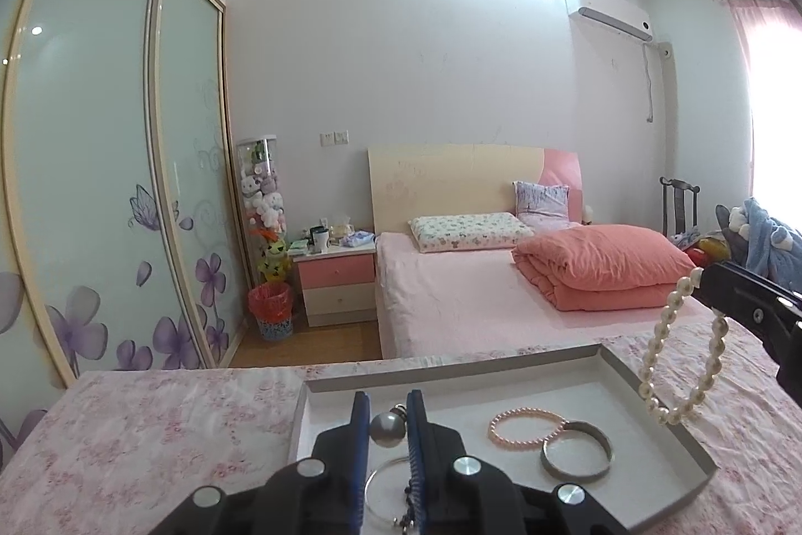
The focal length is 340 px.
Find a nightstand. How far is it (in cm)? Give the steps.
Location: (335, 278)
Edges: (333, 246), (341, 323)
Span in the image = √((341 − 333)² + (323 − 246)²) = 77 px
True span ≈ 46.6 cm
Depth = focal length × true span ÷ span in the image = 340 × 46.6 ÷ 77 = 205.8 cm
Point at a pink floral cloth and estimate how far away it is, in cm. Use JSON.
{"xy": [128, 443], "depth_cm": 27.2}
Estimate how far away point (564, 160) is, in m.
1.97
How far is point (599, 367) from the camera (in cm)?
32.7
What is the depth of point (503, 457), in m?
0.25
